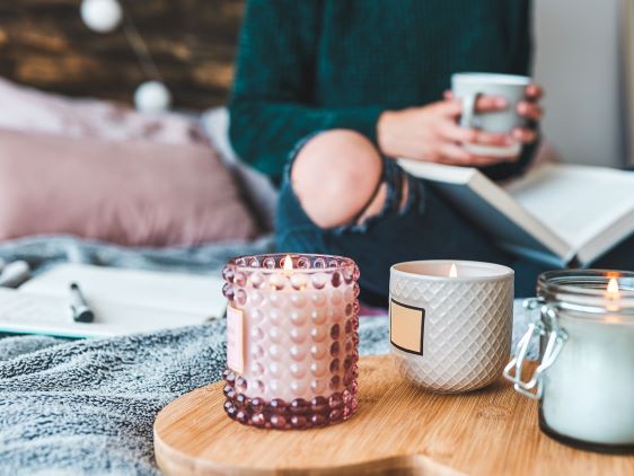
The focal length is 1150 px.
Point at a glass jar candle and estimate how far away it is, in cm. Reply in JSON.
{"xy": [605, 355], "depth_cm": 64.6}
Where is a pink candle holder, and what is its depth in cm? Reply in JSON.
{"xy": [291, 340], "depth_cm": 68.1}
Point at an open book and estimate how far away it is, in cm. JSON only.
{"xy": [553, 206], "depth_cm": 127.7}
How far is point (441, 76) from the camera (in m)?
1.50
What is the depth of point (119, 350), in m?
0.89
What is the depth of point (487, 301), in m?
0.73
